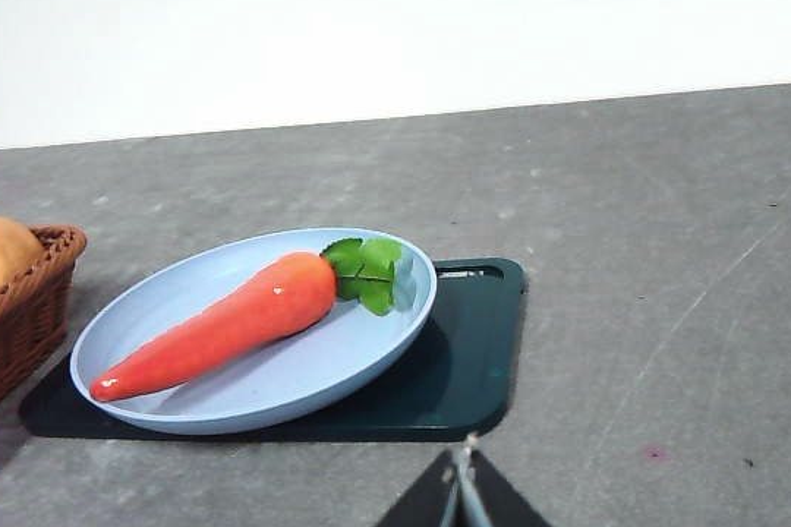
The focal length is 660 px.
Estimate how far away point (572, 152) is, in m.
0.594
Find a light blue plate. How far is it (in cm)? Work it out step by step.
Location: (299, 374)
Edges: (73, 382), (435, 284)
Size in pixels = √((435 − 73)² + (382 − 284)²) = 375 px
Actual size ≈ 18.7 cm
Depth = focal length × actual size / size in pixels = 660 × 18.7 / 375 = 32.9 cm
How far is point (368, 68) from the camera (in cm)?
72.2
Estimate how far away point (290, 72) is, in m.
0.737
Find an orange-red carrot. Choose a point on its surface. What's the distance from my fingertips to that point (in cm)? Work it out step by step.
Where the fingertips would meet: at (465, 497), depth ≈ 12.3 cm
Orange-red carrot: at (290, 293), depth ≈ 35.9 cm
Forward = object depth − fingertip depth = 35.9 − 12.3 = 23.6 cm
Right of the fingertips ≈ -9.3 cm
Down from the fingertips ≈ -5.4 cm
Distance = √(forward² + right² + down²) = √(23.6² + (-9.3)² + (-5.4)²) = 25.9 cm
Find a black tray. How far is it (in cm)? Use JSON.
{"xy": [446, 391], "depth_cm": 33.0}
